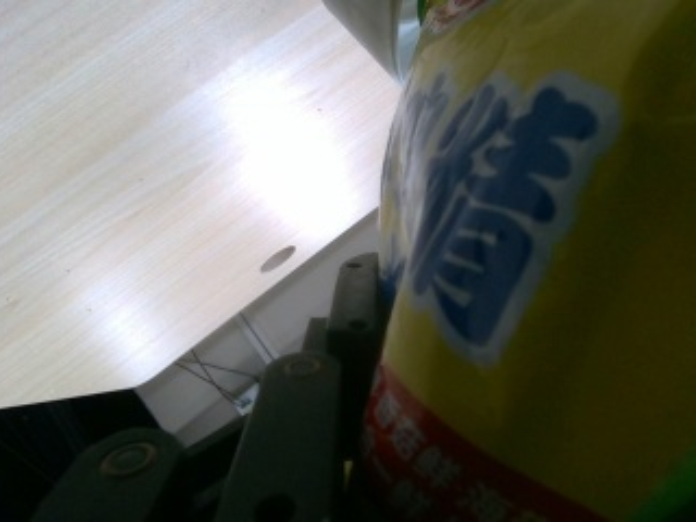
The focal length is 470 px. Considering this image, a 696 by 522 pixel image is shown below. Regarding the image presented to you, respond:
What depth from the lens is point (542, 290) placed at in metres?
0.05

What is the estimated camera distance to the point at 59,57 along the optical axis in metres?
0.20

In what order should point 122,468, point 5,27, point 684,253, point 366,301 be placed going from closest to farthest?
point 684,253, point 122,468, point 366,301, point 5,27

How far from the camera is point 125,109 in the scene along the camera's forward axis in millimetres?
241

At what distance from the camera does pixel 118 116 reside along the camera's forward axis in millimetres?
241

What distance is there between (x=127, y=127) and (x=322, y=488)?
0.785 ft

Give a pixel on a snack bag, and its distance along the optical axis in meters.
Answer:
[592,270], 0.050 meters

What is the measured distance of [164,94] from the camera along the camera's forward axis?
0.815 ft

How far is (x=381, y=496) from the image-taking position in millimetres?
69

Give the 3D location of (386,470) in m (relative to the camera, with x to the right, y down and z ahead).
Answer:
(0.006, 0.031, 0.069)

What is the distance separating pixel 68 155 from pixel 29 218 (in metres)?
0.05

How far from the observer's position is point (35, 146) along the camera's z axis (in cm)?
22.7

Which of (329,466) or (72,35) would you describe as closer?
(329,466)

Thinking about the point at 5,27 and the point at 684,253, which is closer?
the point at 684,253

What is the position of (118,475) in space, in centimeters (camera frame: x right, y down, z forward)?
(-3.2, 3.0, 6.8)

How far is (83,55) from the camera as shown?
203mm

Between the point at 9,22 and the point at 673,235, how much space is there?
21.6 centimetres
